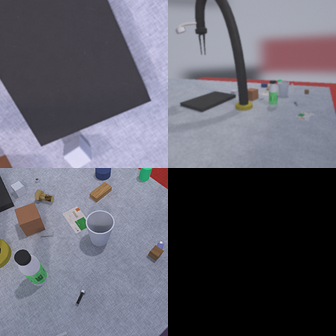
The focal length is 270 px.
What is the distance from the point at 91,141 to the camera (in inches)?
17.72

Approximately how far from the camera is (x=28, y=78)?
386 millimetres

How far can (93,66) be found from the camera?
1.249 feet

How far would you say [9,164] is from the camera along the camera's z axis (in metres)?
0.461

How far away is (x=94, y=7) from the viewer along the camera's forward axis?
1.148 feet
